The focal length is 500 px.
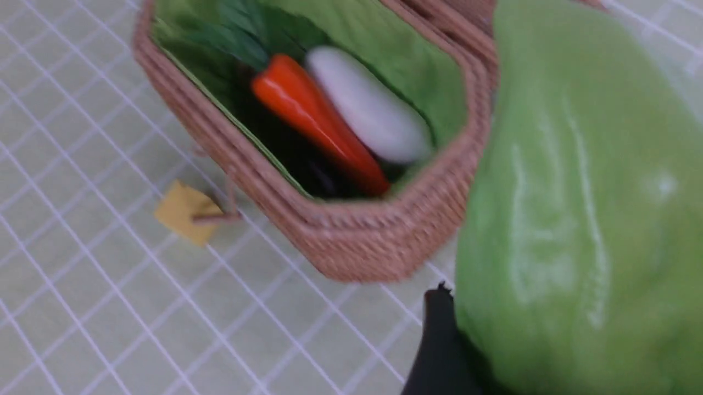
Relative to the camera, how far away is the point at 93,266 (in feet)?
1.444

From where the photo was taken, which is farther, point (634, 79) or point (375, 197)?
point (375, 197)

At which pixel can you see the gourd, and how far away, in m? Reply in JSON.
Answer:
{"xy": [576, 208], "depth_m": 0.073}

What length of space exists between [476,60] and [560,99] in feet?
0.866

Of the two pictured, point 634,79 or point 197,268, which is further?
point 197,268

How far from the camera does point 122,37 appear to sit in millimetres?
546

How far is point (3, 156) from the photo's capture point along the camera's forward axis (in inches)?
19.67

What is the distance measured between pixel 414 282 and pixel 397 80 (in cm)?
16.2

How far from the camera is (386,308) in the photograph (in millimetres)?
400

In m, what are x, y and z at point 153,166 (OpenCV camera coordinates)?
(-0.199, -0.038, 0.476)

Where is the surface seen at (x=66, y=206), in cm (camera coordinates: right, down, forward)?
(-27.6, 0.0, 46.8)

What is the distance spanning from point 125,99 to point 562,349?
20.89 inches

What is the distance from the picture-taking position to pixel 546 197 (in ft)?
0.248

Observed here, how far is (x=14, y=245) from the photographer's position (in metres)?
0.457

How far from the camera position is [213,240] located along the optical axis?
439 mm

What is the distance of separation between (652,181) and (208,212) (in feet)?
1.265

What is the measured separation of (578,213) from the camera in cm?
7.3
